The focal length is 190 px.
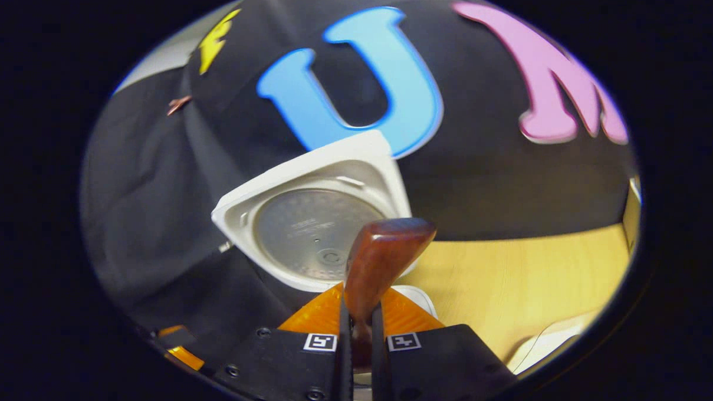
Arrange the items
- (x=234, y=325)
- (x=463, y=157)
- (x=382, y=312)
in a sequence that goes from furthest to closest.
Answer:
1. (x=234, y=325)
2. (x=463, y=157)
3. (x=382, y=312)

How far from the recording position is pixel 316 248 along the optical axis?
9.04 inches

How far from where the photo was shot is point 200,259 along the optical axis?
47.1 centimetres

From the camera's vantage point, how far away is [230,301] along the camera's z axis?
0.534m

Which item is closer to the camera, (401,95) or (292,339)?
(292,339)

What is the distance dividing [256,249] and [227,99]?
36.8 centimetres

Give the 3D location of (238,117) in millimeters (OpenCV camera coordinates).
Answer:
(-274, -223, 340)

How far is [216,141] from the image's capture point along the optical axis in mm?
421

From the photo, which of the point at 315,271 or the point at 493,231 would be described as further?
the point at 493,231

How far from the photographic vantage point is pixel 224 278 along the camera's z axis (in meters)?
0.539

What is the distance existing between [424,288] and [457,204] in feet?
0.807

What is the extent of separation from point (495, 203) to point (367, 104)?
0.304 m

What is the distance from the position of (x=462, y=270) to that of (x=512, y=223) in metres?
0.181

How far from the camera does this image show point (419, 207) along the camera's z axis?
386 mm

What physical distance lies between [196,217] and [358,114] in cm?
62.8

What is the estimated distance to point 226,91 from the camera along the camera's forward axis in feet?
0.870

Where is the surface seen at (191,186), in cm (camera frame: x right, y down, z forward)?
(-56.9, -5.9, 46.8)

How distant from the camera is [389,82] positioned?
21.1 centimetres

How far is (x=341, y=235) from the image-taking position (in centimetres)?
21.6

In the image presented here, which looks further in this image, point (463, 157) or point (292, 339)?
point (463, 157)

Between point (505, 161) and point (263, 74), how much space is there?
44.2 cm

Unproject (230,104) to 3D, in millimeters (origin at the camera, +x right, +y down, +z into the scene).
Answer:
(-279, -248, 302)

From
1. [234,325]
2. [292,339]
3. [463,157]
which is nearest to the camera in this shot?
[292,339]
